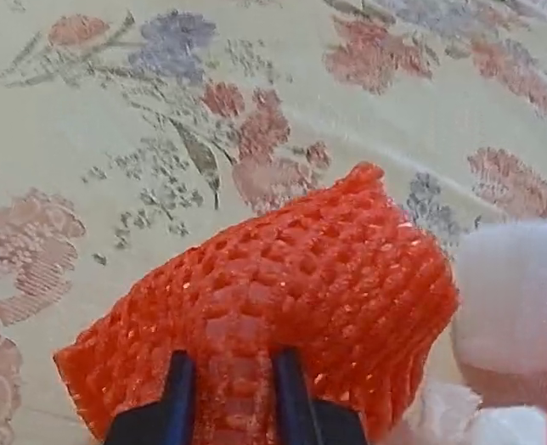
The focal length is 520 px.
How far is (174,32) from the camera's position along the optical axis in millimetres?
393

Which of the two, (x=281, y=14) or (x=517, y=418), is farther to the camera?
(x=281, y=14)

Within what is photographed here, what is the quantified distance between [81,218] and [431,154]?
0.23 m

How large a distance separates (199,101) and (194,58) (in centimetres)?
5.9

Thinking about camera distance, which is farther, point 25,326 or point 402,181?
point 402,181

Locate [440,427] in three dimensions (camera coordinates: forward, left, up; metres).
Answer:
(0.138, -0.049, -0.059)

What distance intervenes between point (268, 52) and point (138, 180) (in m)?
0.19

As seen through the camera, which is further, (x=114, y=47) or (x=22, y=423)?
(x=114, y=47)

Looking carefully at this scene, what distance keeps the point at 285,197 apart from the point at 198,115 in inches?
3.27

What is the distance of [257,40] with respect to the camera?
0.41 m

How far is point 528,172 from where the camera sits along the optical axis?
369 millimetres

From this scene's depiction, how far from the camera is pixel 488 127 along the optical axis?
0.40 meters

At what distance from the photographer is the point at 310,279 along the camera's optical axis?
0.13m

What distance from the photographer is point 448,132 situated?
37.8cm

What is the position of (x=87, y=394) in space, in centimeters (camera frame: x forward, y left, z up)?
(12.2, 4.7, -4.4)

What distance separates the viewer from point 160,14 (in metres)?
0.41

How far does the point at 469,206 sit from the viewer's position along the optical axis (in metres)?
0.32
